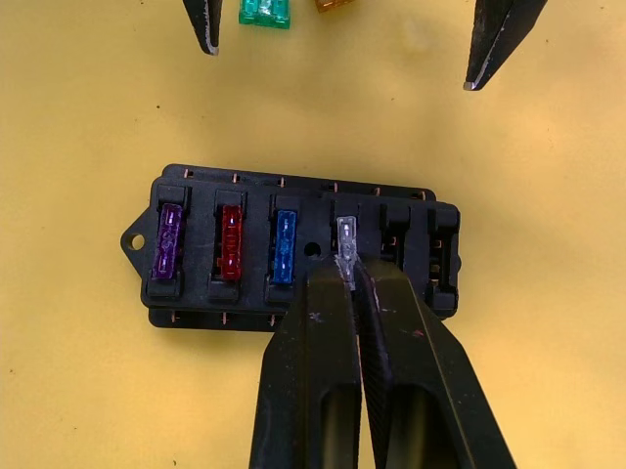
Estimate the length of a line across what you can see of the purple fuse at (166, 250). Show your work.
Physical size ≈ 2.0 cm
Opposite edges: (162, 279), (173, 205)
Apparent size = sqrt((173 - 162)^2 + (279 - 205)^2) = 75 px
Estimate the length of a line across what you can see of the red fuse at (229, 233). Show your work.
Physical size ≈ 2.1 cm
Opposite edges: (229, 280), (230, 205)
Apparent size = sqrt((230 - 229)^2 + (280 - 205)^2) = 75 px
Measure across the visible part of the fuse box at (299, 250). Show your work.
Physical size ≈ 10.6 cm
Opposite edges: (121, 243), (459, 257)
Apparent size = sqrt((459 - 121)^2 + (257 - 243)^2) = 338 px
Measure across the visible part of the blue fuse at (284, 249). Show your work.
Physical size ≈ 2.1 cm
Opposite edges: (282, 283), (287, 210)
Apparent size = sqrt((287 - 282)^2 + (283 - 210)^2) = 73 px
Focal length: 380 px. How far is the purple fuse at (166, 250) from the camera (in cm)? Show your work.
Depth = focal length * physical size / apparent size = 380 * 2.0 / 75 = 10.1 cm
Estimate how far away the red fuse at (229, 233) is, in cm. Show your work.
Depth = focal length * physical size / apparent size = 380 * 2.1 / 75 = 10.6 cm
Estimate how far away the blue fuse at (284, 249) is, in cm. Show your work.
Depth = focal length * physical size / apparent size = 380 * 2.1 / 73 = 10.9 cm
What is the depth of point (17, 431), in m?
0.114
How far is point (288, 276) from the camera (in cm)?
10.6
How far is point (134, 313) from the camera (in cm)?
12.2
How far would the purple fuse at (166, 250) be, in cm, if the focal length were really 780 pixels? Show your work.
Depth = focal length * physical size / apparent size = 780 * 2.0 / 75 = 20.8 cm
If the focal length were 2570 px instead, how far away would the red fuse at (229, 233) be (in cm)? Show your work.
Depth = focal length * physical size / apparent size = 2570 * 2.1 / 75 = 72.0 cm
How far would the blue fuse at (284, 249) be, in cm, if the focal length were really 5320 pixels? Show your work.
Depth = focal length * physical size / apparent size = 5320 * 2.1 / 73 = 153.0 cm
